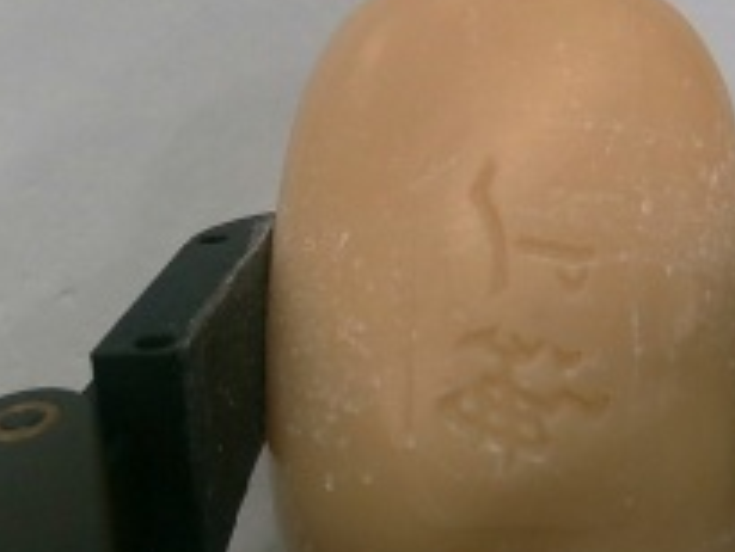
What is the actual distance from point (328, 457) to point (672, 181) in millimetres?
44

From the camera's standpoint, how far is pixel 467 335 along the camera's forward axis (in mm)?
73

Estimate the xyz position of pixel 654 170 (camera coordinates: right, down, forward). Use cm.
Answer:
(2.8, -1.1, 7.5)

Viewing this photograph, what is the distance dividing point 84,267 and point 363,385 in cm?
7.5

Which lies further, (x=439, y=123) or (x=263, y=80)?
(x=263, y=80)

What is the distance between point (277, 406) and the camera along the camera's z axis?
0.09 meters

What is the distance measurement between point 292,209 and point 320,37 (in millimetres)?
63

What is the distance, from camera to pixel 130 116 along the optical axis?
0.14 m

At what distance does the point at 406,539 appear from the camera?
0.243 ft

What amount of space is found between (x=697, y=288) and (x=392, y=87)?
3.7 centimetres

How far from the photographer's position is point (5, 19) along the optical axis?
5.66 inches

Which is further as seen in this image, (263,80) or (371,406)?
(263,80)

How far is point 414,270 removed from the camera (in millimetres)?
76

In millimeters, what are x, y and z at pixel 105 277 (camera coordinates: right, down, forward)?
(-42, 0, 133)

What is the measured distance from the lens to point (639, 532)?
0.240 feet

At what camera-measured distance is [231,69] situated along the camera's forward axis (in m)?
0.14

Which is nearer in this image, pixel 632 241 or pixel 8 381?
pixel 632 241

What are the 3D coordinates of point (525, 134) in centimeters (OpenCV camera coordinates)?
(1.6, -1.4, 7.5)

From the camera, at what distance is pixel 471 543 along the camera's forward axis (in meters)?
0.07
